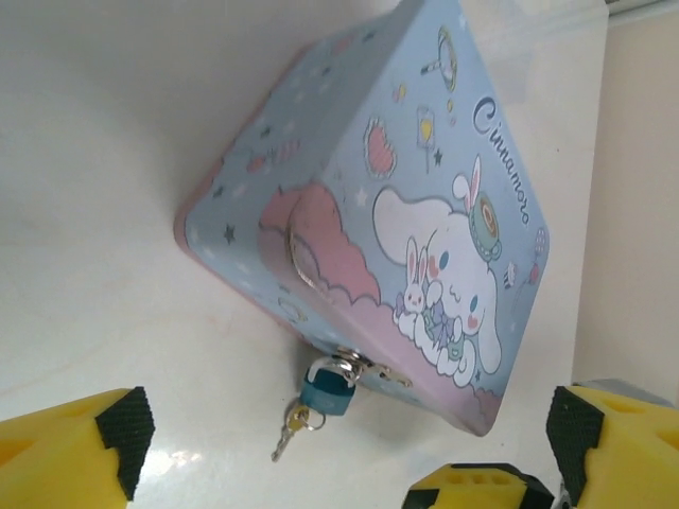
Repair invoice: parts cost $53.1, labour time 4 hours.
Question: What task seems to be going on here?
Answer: Possibly unlocking or handling a padlocked box

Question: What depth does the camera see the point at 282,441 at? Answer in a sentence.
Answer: Along the camera's viewing axis, the point at 282,441 is 8.3 in out.

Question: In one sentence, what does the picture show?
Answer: It shows a pastel cartoon box with a padlock on its latch, seen from above a pale surface with yellow and black gripper fingers at the edges.

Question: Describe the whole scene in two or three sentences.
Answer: A light blue and pink box with cartoon drawings sits on a pale, shiny surface. A teal padlock hangs from its front latch, with a key attached. Yellow and black gripper fingers show along the bottom of the view.

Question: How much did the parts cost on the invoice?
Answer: $53.1

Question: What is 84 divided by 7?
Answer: 12

